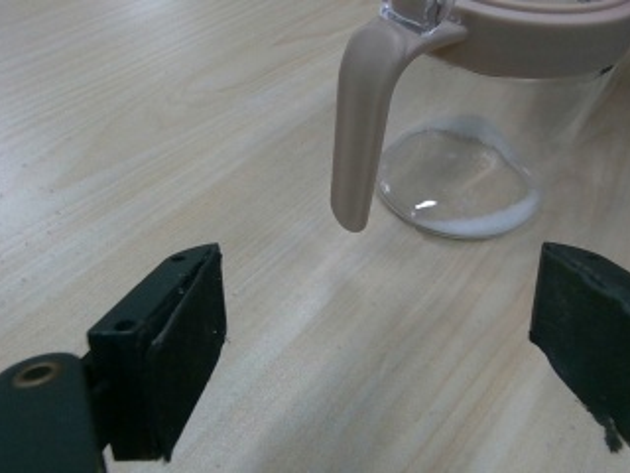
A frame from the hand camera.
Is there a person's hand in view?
No, none is visible.
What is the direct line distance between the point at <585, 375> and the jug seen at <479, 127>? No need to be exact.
Around 174 mm.
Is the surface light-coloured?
Yes, it is a pale wood-grain surface.
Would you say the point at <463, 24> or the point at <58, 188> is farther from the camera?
The point at <58, 188>.
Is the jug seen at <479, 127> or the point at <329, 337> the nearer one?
The point at <329, 337>.
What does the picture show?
A clear container with a beige handle and rim stands on a light wood-grain surface, with two dark gripper fingers in the foreground.
